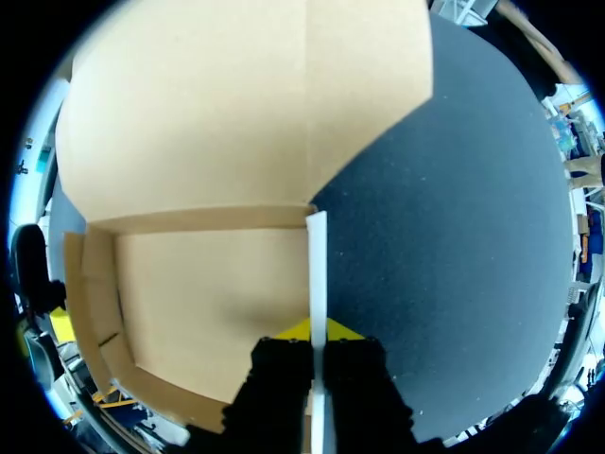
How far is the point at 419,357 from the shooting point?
10.8 centimetres

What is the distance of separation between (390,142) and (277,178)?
0.251 ft

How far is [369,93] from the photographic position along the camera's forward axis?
0.366 feet

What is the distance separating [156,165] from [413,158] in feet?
0.64

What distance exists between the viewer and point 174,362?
0.358 ft

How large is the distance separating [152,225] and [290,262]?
95mm

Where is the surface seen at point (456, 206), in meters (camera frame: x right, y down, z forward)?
(0.096, -0.025, 0.109)

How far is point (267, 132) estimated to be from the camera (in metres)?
0.11

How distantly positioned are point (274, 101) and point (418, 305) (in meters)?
0.17

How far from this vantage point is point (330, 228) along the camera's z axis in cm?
11.1

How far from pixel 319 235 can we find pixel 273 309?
0.06 meters

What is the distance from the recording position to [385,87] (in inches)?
4.38

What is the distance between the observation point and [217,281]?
0.363 ft

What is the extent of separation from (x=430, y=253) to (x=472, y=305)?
60mm

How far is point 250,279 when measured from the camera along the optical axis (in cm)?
11.0

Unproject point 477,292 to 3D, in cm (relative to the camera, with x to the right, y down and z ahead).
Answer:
(12.1, 3.7, 10.8)

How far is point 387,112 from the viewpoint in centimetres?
11.1

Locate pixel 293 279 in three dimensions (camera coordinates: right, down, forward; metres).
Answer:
(-0.012, 0.021, 0.109)
